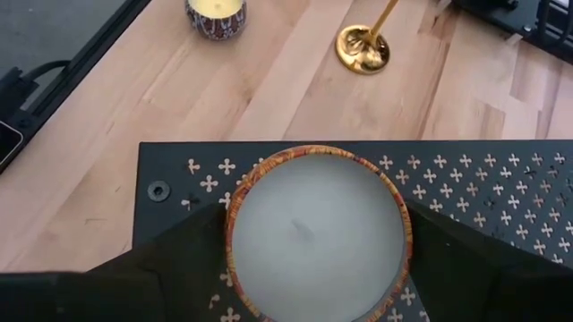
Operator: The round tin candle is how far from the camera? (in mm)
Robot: Looking through the camera, the round tin candle is about 94 mm away.
